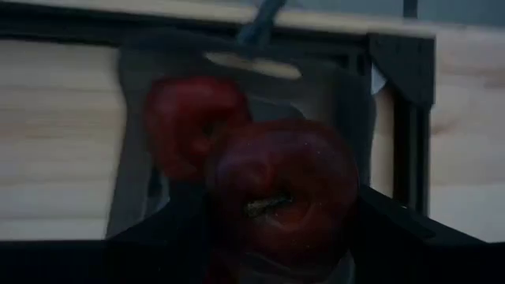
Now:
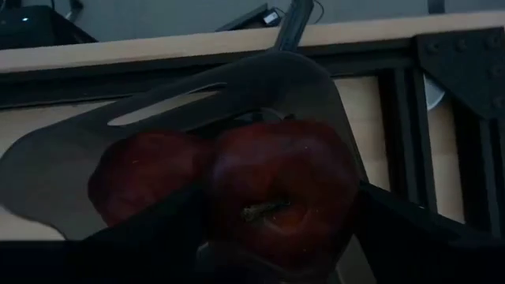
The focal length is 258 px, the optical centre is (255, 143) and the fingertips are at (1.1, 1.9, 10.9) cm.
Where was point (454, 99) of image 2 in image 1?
[393, 87]
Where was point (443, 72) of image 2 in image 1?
[387, 65]
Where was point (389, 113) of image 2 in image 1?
[341, 91]
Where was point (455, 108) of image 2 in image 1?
[395, 94]
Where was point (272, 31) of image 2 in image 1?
[249, 8]
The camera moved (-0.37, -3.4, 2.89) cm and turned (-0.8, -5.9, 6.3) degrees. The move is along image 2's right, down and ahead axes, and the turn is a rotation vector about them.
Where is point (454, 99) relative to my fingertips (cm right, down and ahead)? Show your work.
In image 1: (393, 87)
Lens distortion: small
With the camera's turn undone = (393, 87) rotated by (0.8, 5.9, -6.3) degrees = (422, 62)
Shift in y = 62 - 99 = -37 px
Pixels from centre = 62 - 143 = -81 px
Depth = (focal length * move down - pixels from centre * move ahead) / shift = (258 * (-3.4) - (-81) * 2.89) / (-37) = (-877.2 - (-234.09)) / (-37) = -643.11 / (-37) = 17.4 cm
Right of the camera ~ 13.6 cm
Down from the camera ~ -3.0 cm
Offset = (right, down, depth) - fingertips = (13.6, -3.0, 17.4) - (1.1, 1.9, 10.9) = (12.5, -4.9, 6.5) cm
Between the fingers? no
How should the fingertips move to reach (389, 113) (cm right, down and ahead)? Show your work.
In image 1: (341, 91)
Lens distortion: small
With the camera's turn undone = (341, 91) rotated by (0.8, 5.9, -6.3) degrees = (365, 74)
Shift in y = 74 - 113 = -39 px
Pixels from centre = 74 - 143 = -69 px
Depth = (focal length * move down - pixels from centre * move ahead) / shift = (258 * (-3.4) - (-69) * 2.89) / (-39) = (-877.2 - (-199.41)) / (-39) = -677.79 / (-39) = 17.4 cm
Right of the camera = (x - centre x) * depth / focal length = (389 - 255) * 17.4 / 258 = 9.0 cm
Down from the camera = (y - centre y) * depth / focal length = (113 - 143) * 17.4 / 258 = -2.0 cm
Offset = (right, down, depth) - fingertips = (9.0, -2.0, 17.4) - (1.1, 1.9, 10.9) = (7.9, -3.9, 6.5) cm
Between the fingers? no
